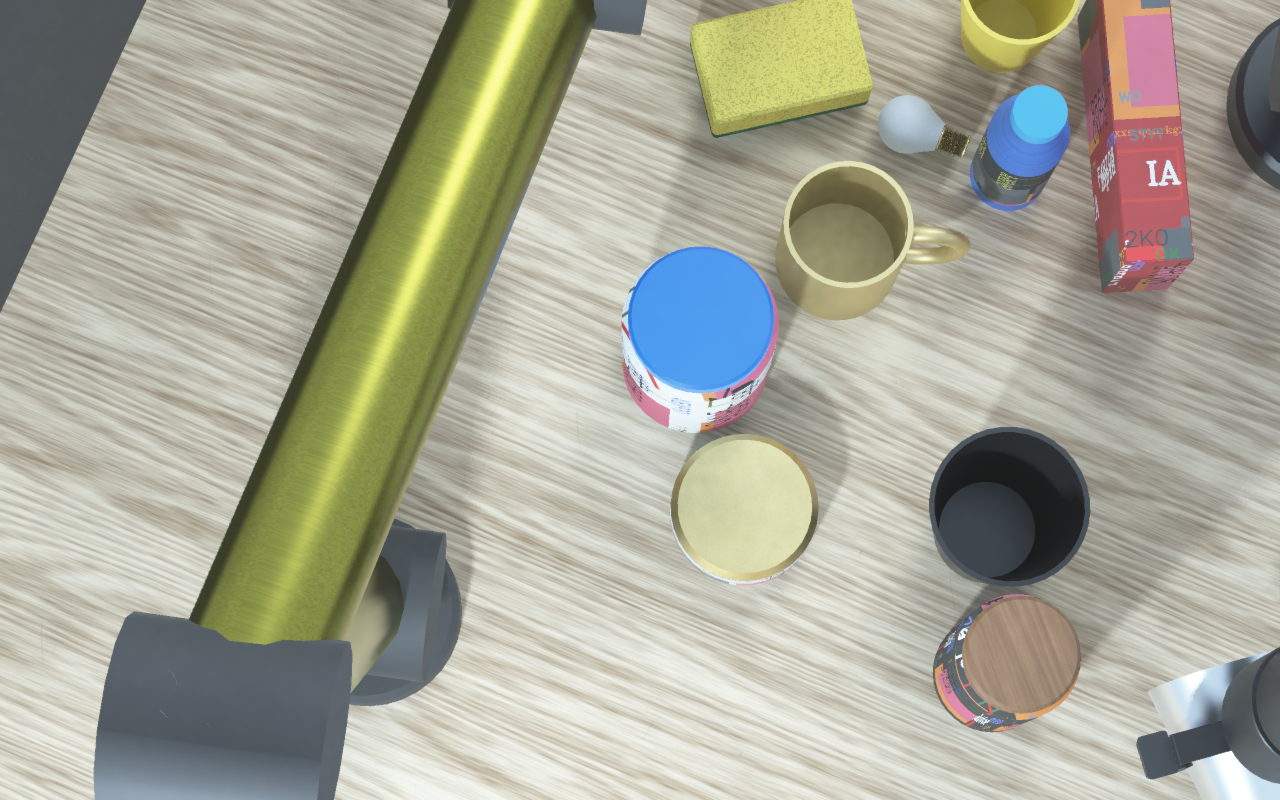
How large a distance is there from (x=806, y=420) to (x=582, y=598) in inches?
6.61

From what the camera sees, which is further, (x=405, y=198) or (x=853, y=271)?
(x=853, y=271)

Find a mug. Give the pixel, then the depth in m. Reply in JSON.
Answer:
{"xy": [852, 240], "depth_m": 1.807}

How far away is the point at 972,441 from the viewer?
168.2 cm

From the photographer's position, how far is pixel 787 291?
1797mm

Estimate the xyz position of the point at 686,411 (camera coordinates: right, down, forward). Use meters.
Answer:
(0.026, 0.006, 1.711)

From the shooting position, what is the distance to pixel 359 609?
1481 millimetres

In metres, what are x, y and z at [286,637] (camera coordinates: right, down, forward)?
(-0.142, 0.095, 1.229)

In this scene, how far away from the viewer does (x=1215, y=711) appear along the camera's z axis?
1.631 meters

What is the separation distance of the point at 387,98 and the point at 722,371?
0.305 meters

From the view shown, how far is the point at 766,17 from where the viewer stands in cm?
179.6

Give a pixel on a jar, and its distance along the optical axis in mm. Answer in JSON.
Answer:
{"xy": [698, 339], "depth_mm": 1659}

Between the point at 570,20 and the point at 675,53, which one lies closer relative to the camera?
the point at 570,20

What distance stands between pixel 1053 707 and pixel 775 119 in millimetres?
398

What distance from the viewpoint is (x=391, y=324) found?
4.224ft

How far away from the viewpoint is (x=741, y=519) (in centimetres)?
174.9

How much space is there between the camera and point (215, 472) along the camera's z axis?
178.7cm

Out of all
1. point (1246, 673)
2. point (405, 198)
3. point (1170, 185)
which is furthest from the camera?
point (1170, 185)

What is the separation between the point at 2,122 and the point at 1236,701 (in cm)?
72.3
